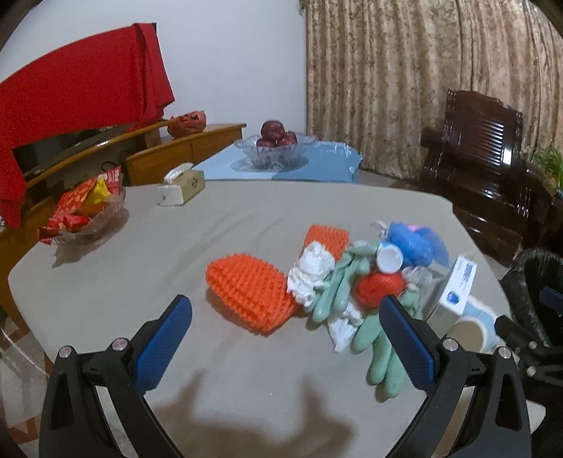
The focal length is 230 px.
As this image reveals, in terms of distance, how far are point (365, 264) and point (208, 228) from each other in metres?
0.305

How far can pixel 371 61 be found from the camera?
5.404 feet

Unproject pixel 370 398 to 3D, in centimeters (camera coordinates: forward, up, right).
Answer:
(15.5, -15.6, 8.1)

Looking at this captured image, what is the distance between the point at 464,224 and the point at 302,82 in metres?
2.203

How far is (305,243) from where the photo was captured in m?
0.344

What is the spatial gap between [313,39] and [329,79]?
579 mm

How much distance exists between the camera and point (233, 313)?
25.7cm

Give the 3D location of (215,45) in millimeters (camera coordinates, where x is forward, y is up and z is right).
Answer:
(1347, 1489, -546)

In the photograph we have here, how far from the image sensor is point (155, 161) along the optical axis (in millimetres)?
1085

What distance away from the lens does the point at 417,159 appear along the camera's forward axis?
1.830 metres

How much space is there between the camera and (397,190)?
53.6cm

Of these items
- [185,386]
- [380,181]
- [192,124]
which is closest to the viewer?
[185,386]

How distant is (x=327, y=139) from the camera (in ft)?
7.918

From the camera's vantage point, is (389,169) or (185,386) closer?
(185,386)

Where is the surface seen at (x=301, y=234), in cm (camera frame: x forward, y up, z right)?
(39.1, -0.9, 3.5)

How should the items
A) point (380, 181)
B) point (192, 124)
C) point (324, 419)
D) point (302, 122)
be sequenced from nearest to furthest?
point (324, 419) → point (192, 124) → point (380, 181) → point (302, 122)

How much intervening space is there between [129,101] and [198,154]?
1.835 ft

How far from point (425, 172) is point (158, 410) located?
1.491 metres

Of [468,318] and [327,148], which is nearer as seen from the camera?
[468,318]

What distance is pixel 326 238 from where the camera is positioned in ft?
1.154

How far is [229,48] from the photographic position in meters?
1.445

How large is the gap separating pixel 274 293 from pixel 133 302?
0.702 ft

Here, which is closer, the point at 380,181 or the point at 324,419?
the point at 324,419
